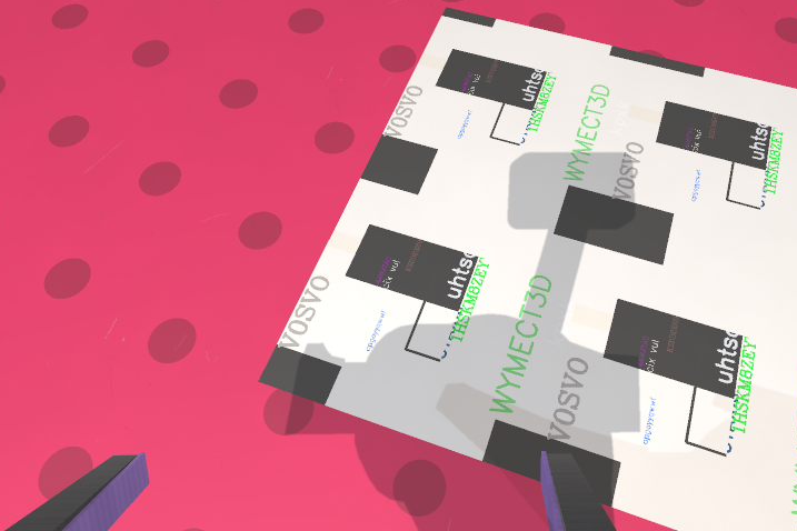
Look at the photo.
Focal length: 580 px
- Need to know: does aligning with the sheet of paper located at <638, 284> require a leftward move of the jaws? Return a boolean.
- False
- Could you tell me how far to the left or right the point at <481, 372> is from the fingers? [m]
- Right by 0.031 m.
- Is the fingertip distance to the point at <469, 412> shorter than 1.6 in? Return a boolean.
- False
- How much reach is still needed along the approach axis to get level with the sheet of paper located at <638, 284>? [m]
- Roughly 0.117 m.
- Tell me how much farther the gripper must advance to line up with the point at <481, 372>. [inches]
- Roughly 3.7 in.
